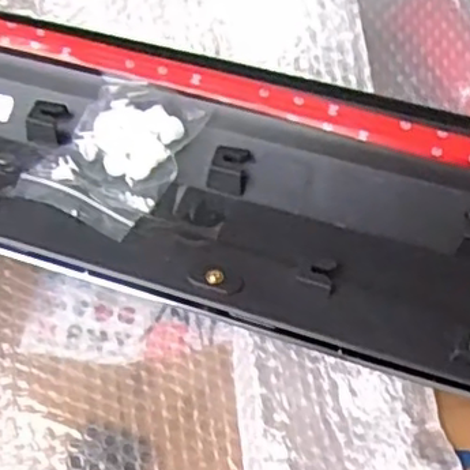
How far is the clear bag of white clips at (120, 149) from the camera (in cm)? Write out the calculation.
Edge pixels: (8, 193), (207, 114)
True size: about 13.1 cm
Apparent size = sqrt((207 - 8)^2 + (193 - 114)^2) = 214 px
Focal length: about 760 px
Depth = focal length * true size / apparent size = 760 * 13.1 / 214 = 46.5 cm
